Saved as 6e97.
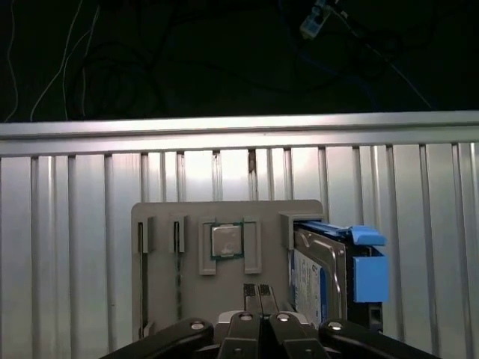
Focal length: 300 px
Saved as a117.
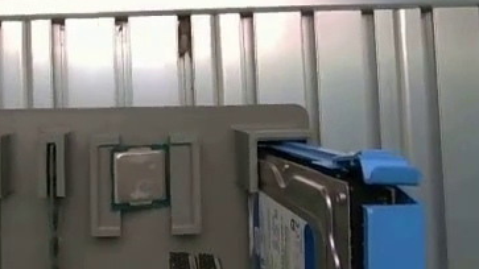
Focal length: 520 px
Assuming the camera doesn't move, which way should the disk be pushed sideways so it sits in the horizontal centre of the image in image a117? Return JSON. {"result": "left"}
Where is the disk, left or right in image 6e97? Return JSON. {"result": "right"}
